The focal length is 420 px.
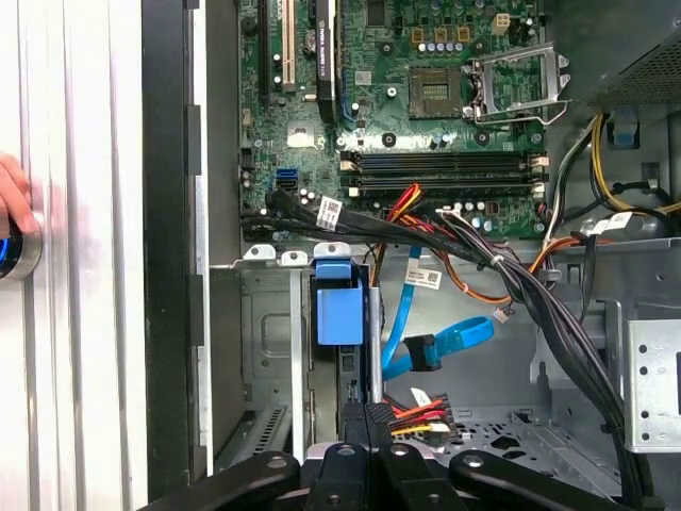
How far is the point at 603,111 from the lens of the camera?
0.32m

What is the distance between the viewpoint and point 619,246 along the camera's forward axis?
0.792 feet

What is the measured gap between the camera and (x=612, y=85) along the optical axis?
0.901 ft

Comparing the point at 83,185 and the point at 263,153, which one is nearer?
the point at 263,153

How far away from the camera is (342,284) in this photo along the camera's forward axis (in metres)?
0.20

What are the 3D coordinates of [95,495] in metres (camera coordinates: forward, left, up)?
(0.362, 0.211, -0.204)

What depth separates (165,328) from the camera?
0.599ft

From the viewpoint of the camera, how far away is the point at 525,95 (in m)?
0.34

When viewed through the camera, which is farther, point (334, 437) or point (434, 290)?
point (434, 290)

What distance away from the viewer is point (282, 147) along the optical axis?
1.121 feet

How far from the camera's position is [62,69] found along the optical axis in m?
0.36

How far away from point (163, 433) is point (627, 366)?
0.695ft

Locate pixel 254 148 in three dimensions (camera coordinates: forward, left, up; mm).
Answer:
(339, 67, 90)

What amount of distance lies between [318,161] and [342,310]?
0.581 feet

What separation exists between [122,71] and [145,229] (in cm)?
25.6

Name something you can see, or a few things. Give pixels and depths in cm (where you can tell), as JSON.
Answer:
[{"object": "cage", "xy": [271, 351], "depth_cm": 35.3}, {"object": "blue flat wire", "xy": [436, 346]}]

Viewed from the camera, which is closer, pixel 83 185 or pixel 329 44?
pixel 329 44

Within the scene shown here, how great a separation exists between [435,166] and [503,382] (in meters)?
0.19
